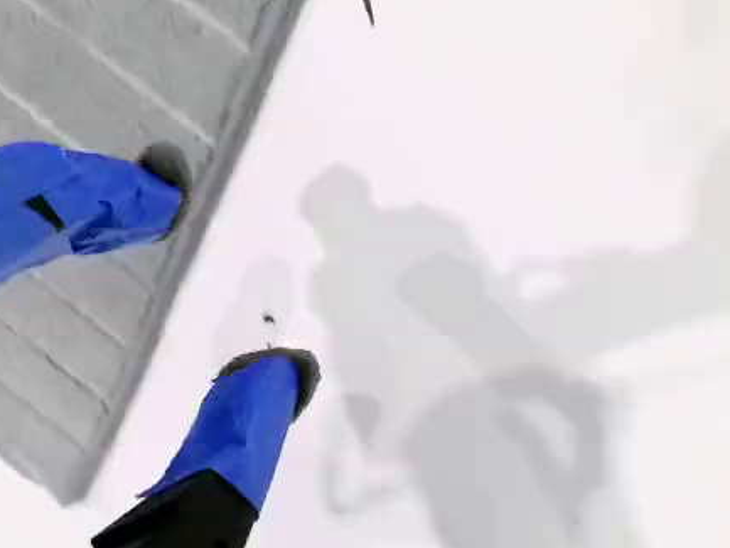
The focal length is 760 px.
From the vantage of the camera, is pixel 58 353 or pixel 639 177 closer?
pixel 639 177

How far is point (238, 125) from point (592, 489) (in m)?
0.12

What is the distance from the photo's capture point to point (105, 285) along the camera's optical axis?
23.0cm

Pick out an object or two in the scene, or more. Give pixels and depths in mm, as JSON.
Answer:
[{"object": "towel", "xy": [22, 29], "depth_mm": 208}]

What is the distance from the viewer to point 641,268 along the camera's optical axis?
0.16 metres

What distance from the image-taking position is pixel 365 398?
0.20 metres

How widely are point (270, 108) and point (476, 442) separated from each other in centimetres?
9.9

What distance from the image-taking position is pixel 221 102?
7.46 inches

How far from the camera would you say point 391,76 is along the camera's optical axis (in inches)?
6.68

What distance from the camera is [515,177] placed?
0.17m

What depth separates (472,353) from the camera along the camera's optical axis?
18.7cm

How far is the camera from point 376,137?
176 mm

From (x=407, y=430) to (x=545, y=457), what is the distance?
0.119 feet

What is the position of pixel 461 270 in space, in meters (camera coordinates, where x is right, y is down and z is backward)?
(0.023, -0.001, -0.180)

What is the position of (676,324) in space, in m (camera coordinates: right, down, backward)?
(0.067, 0.011, -0.165)

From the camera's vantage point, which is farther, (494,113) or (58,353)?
(58,353)

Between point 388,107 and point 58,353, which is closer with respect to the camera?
point 388,107

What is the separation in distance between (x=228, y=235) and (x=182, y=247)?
17 mm
